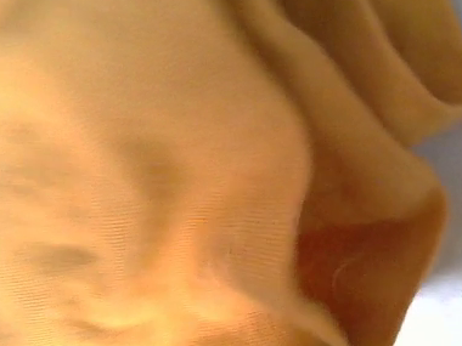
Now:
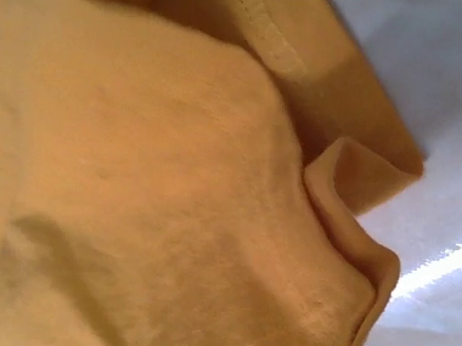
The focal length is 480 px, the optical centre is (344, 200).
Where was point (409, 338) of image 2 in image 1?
out of view
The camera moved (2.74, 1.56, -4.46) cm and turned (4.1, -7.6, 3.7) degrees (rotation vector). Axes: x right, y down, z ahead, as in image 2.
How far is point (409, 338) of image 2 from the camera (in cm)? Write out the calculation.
In image 1: out of view, so can't triangulate
Depth ~ 16.0 cm
